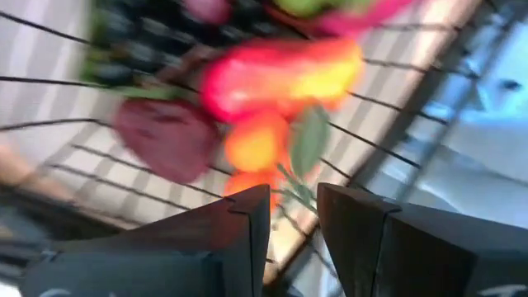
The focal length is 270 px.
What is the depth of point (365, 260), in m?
0.072
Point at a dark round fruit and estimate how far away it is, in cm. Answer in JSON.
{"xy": [112, 73], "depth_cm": 15.6}
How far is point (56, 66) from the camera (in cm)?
19.3
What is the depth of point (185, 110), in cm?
18.0
